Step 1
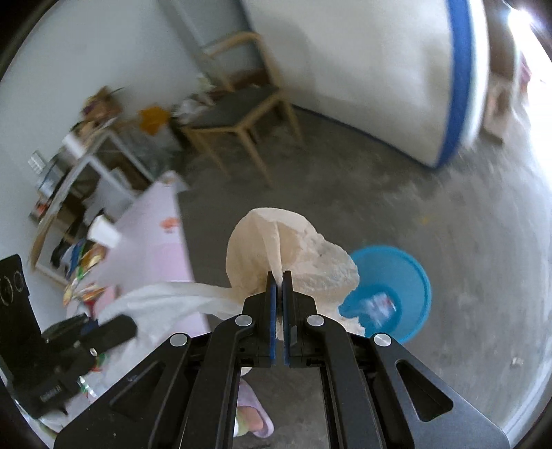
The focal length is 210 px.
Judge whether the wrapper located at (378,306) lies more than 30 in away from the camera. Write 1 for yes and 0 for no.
0
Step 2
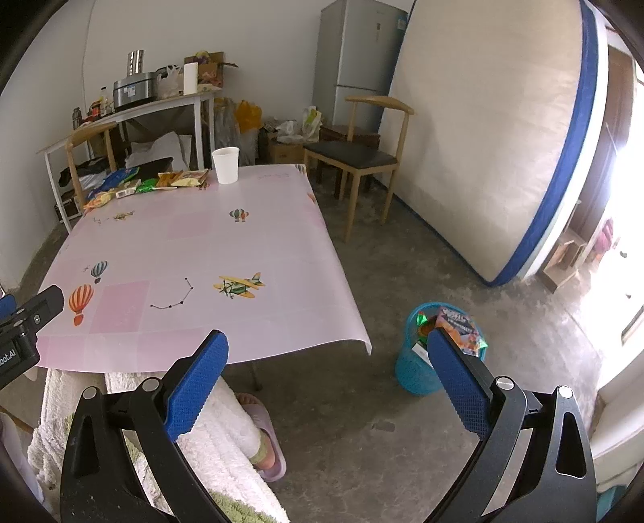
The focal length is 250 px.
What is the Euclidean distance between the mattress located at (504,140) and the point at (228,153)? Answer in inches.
Approx. 45.4 in
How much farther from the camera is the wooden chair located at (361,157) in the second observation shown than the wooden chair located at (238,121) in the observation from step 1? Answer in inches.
13.6 in
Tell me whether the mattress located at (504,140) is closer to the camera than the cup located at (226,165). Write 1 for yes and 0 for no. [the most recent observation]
0
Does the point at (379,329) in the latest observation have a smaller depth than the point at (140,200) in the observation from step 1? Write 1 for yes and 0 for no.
0
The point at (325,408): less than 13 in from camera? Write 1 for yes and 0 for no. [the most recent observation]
0
